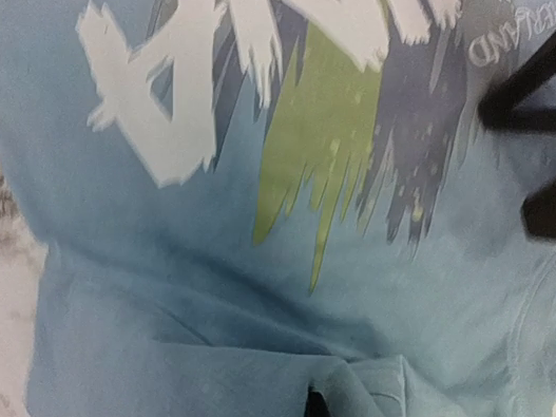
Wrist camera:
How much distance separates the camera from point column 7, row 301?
Around 155 mm.
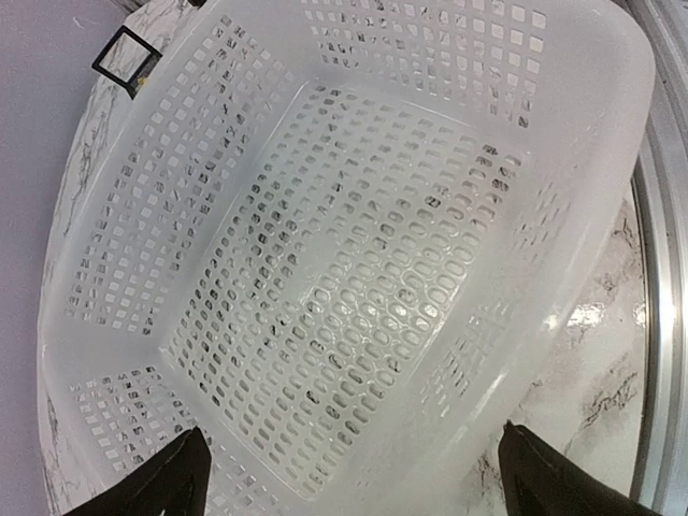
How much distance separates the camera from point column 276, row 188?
Around 267 mm.
